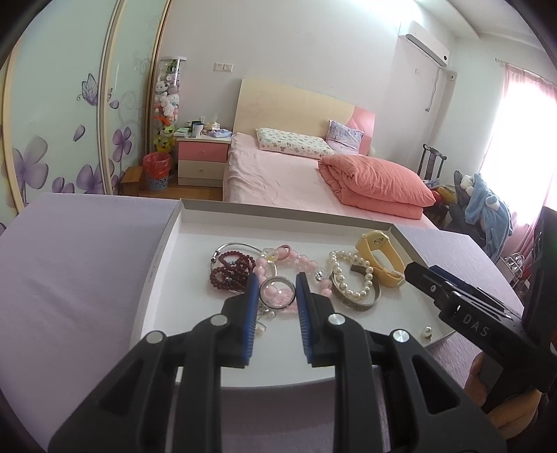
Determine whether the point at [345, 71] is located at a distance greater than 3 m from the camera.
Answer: no
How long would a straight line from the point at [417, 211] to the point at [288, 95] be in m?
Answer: 1.52 m
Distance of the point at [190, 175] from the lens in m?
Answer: 1.75 m
